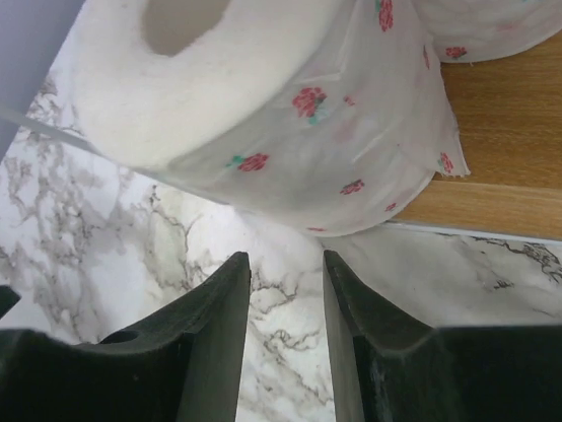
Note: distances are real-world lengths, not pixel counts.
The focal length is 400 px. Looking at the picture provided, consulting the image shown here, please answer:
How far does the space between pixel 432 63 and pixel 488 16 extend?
0.029 m

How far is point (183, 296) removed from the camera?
0.332 feet

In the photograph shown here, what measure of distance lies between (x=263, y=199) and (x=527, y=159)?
114 mm

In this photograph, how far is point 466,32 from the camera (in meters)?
0.162

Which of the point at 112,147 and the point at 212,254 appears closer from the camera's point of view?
the point at 112,147

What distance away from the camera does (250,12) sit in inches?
4.01

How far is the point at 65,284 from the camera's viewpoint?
1.111 ft

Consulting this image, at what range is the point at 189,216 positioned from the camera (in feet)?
0.914

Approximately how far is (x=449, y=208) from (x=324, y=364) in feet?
0.331

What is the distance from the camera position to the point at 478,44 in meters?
0.168

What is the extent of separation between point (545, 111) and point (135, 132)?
162mm

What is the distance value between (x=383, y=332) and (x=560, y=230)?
12.1 cm

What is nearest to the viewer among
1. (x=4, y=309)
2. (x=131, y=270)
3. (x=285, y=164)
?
(x=285, y=164)

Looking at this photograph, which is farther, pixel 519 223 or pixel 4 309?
pixel 4 309

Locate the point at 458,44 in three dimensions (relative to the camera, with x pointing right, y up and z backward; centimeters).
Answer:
(7.8, 7.4, -17.1)

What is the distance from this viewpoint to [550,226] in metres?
0.153

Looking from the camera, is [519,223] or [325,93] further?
[519,223]

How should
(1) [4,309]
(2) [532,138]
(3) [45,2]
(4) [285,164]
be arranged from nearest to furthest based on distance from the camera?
(4) [285,164] < (2) [532,138] < (1) [4,309] < (3) [45,2]

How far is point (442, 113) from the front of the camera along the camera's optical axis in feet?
0.532

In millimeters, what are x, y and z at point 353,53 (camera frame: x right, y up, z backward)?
(18, 38, -96)

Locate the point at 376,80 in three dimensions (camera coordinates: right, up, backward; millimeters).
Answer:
(27, 37, -110)

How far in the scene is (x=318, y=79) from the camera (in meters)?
0.095

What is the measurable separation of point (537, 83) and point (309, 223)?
11.6cm
